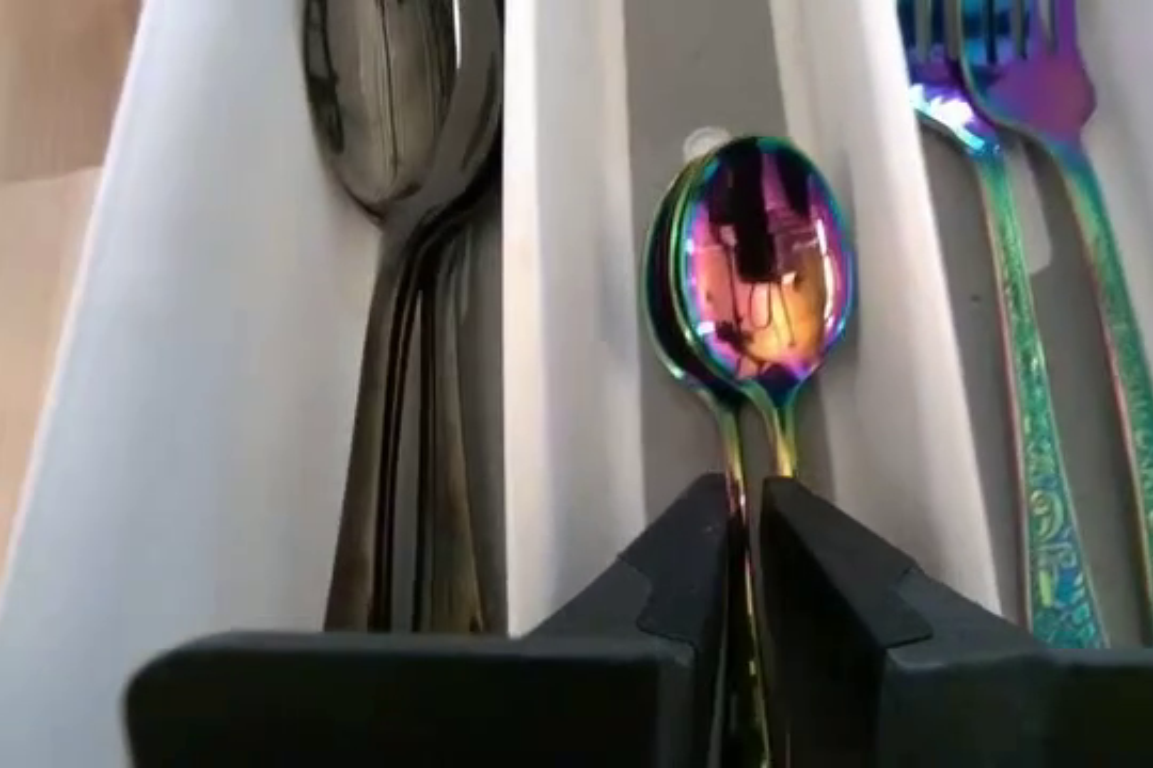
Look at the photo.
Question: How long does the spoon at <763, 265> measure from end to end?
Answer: 4.6 cm

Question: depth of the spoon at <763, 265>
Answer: 11.2 cm

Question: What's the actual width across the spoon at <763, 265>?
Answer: 2.8 cm

